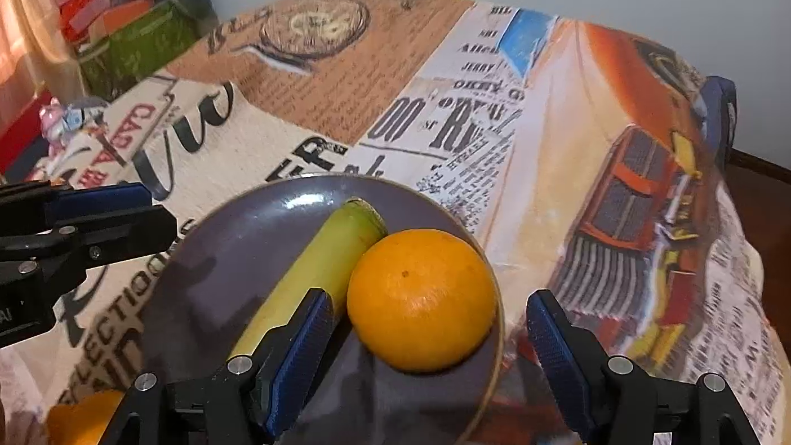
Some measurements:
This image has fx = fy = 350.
To grab the banana @ column 320, row 271 from the side while staying clear of the worktop @ column 551, row 197, approach from its right or left side, camera's view? Answer: Left
Would a camera move just long enough to touch the worktop @ column 551, row 197 be too short to touch the orange @ column 421, row 298? Answer: No
After rotating the picture half a turn, is the orange @ column 421, row 298 on the left or right of the worktop @ column 551, row 197? Answer: Right
Suppose the plate @ column 223, row 288 gets flicked horizontally so it crosses the whole picture before leaving. Does it go right or left? Answer: Right
If the image were rotated a full 360 degrees, which side would the plate @ column 223, row 288 be on, left or right? Answer: Left
